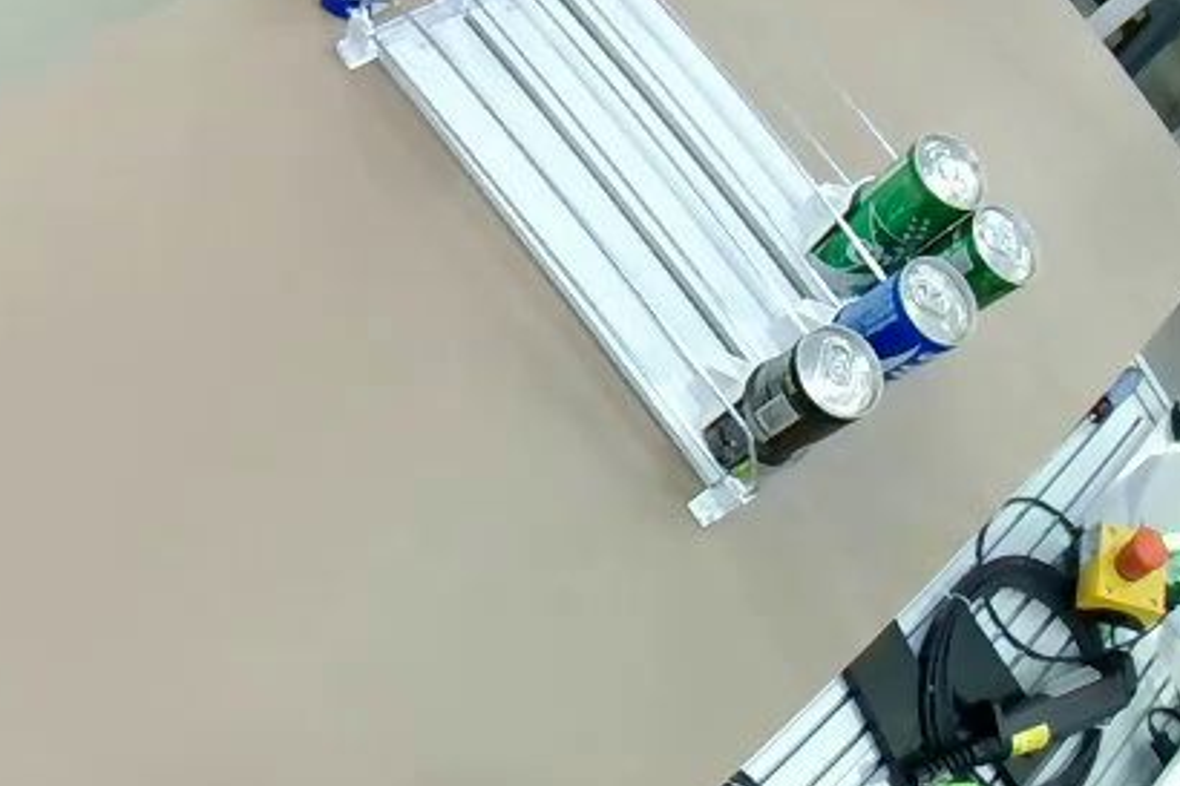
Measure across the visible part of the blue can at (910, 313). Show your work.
Physical span ≈ 4.7 cm
Endpoints: (887, 279), (937, 353)
Span in the image = √((937 − 887)² + (353 − 279)²) = 89 px
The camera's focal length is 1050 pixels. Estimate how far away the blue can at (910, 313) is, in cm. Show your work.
Depth = focal length × physical span ÷ span in the image = 1050 × 4.7 ÷ 89 = 55.4 cm
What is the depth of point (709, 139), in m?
0.668
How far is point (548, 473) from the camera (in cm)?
59.2
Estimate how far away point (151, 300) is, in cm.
54.4
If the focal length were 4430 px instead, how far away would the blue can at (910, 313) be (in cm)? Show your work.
Depth = focal length × physical span ÷ span in the image = 4430 × 4.7 ÷ 89 = 233.9 cm
